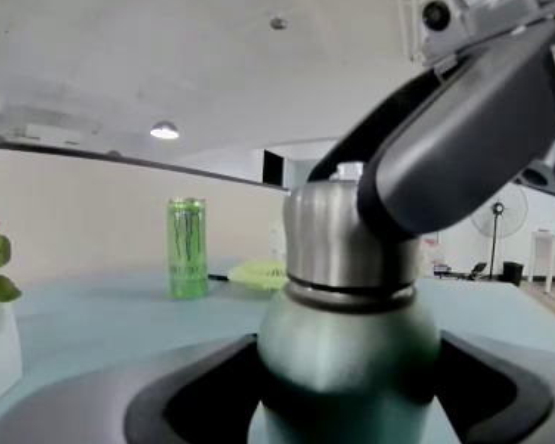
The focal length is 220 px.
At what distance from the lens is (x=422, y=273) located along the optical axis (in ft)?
9.069

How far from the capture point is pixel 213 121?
4.779 m

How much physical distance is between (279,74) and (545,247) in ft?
17.426

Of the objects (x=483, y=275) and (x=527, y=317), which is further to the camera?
(x=483, y=275)

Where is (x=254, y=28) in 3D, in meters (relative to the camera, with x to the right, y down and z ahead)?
(-0.507, -2.870, 2.822)

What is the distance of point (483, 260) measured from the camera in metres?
2.196

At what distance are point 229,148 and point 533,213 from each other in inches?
221.69

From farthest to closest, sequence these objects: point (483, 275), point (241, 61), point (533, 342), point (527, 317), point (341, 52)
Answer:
point (241, 61)
point (341, 52)
point (483, 275)
point (527, 317)
point (533, 342)

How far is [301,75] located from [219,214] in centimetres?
387.4

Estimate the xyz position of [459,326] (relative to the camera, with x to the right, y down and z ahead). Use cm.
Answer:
(20.2, 12.4, 18.3)

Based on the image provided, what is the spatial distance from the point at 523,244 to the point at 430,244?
1.399 metres

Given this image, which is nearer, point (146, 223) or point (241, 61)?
point (146, 223)

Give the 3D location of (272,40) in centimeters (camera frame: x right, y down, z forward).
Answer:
(-23.6, -285.8, 304.4)

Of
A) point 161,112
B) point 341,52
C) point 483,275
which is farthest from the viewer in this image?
point 161,112

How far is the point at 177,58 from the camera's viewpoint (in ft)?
11.340

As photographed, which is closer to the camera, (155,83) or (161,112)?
(155,83)

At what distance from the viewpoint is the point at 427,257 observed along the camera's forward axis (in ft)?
8.957

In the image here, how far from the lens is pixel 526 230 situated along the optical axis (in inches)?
71.71

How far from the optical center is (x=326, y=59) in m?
3.304

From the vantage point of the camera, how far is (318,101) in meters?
3.492

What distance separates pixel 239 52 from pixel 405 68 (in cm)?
272.6

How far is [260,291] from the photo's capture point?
1.163 feet

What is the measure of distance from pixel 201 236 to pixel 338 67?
13.417 feet
